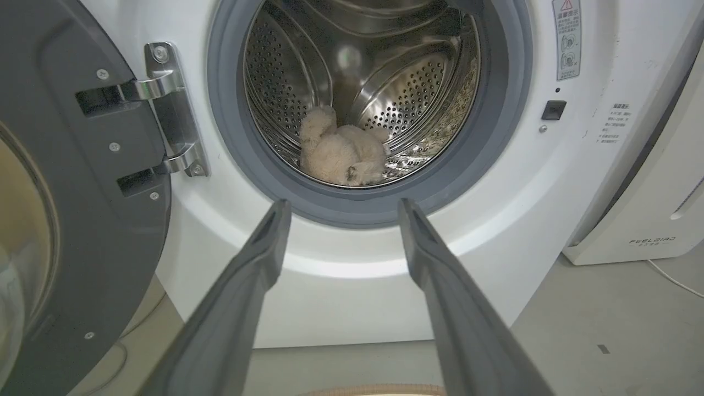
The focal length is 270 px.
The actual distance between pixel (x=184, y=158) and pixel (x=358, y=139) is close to 35 centimeters.
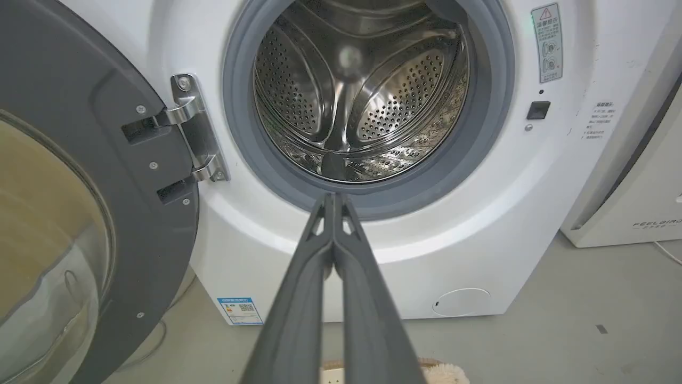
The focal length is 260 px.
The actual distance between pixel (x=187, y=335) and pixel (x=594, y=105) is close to 84 centimeters.
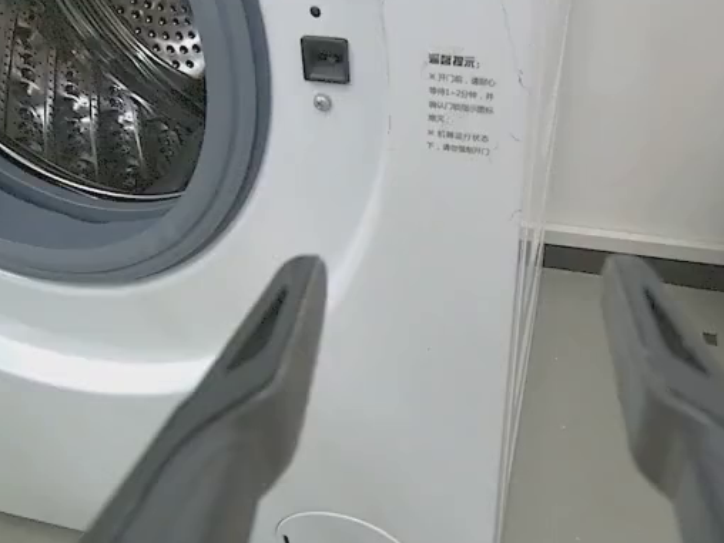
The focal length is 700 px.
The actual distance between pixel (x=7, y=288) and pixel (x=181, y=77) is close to 39 centimeters.
